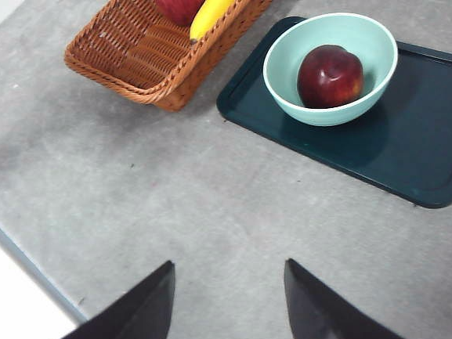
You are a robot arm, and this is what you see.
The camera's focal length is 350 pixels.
Q1. What side-to-side motion aligns the claw with the dark tray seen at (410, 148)? Use a full sentence.
A1. The off-center distance of the dark tray from the gripper centerline is 16.8 cm to the right.

Q2. What side-to-side motion aligns the claw with the wicker basket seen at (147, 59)? Use a full sentence.
A2. The off-center distance of the wicker basket from the gripper centerline is 11.1 cm to the left.

Q3. What side-to-side motion aligns the claw with the teal bowl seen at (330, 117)? Use a full sentence.
A3. The off-center distance of the teal bowl from the gripper centerline is 9.0 cm to the right.

Q4. Looking down the gripper's axis, how far ahead of the tips is the wicker basket? Use a full sentence.
A4. Depth-wise, along the approach, the wicker basket lies in front of the fingers by 41.5 cm.

